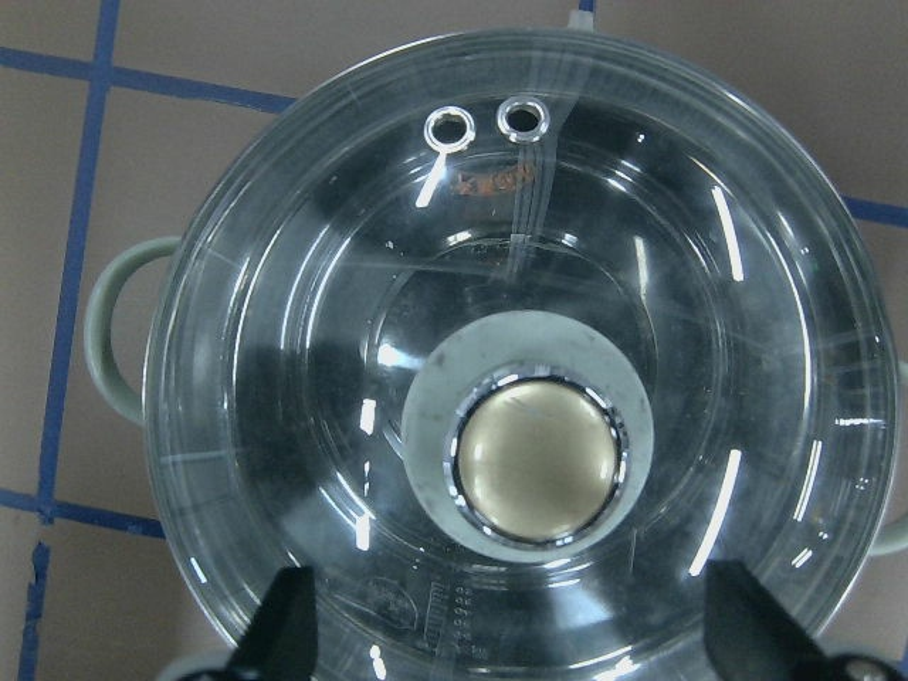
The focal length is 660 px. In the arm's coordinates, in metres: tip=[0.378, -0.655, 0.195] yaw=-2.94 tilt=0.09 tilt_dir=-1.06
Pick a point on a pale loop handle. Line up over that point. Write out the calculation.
Pale loop handle: at (124, 400)
Spot straight below the gripper: (504, 565)
Error right in the picture ≈ -0.131 m
Error up in the picture ≈ 0.040 m
Picture right, in the arm's axes = (cos(yaw), sin(yaw)) = (cos(-2.94), sin(-2.94)) = (-0.980, -0.200)
Picture up, in the arm's axes = (-sin(yaw), cos(yaw)) = (0.200, -0.980)
Move = error right * picture right + error up * picture up = -0.131 * (-0.980, -0.200) + 0.040 * (0.200, -0.980) = (0.136, -0.013) m
New position = tip + move = (0.378, -0.655) + (0.136, -0.013) = (0.514, -0.668) m
Distance to move = sqrt(0.136^2 + (-0.013)^2) = 0.137 m
Already lined up (within 0.02 m)? 0.137 >= 0.02, so no
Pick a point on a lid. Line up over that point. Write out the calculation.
Lid: at (521, 336)
Spot straight below the gripper: (504, 565)
Error right in the picture ≈ 0.006 m
Error up in the picture ≈ 0.059 m
Picture right, in the arm's axes = (cos(yaw), sin(yaw)) = (cos(-2.94), sin(-2.94)) = (-0.980, -0.200)
Picture up, in the arm's axes = (-sin(yaw), cos(yaw)) = (0.200, -0.980)
Move = error right * picture right + error up * picture up = 0.006 * (-0.980, -0.200) + 0.059 * (0.200, -0.980) = (0.006, -0.059) m
New position = tip + move = (0.378, -0.655) + (0.006, -0.059) = (0.384, -0.714) m
Distance to move = sqrt(0.006^2 + (-0.059)^2) = 0.059 m
Already lined up (within 0.02 m)? 0.059 >= 0.02, so no
